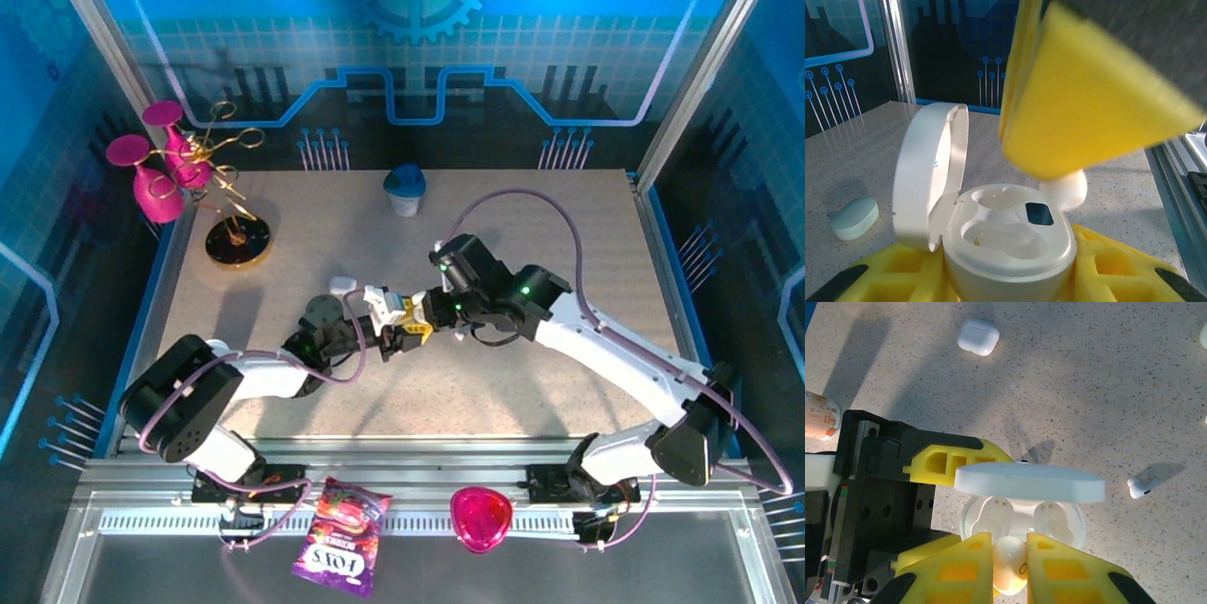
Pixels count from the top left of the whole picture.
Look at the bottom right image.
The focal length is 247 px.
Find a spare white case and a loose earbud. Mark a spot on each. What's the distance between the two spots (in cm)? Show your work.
Spare white case: at (977, 337), depth: about 33.7 cm
Loose earbud: at (1138, 485), depth: about 26.1 cm
Difference in the image plane: about 26.6 cm
Depth difference = 33.7 - 26.1 = 7.6 cm
Straight-line distance = sqrt(difference in the image plane^2 + depth difference^2) = sqrt(26.6^2 + 7.6^2) = 27.7 cm
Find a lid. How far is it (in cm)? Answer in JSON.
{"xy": [1028, 482], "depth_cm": 8.0}
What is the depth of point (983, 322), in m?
0.338
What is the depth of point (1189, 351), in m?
0.273
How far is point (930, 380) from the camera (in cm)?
37.6
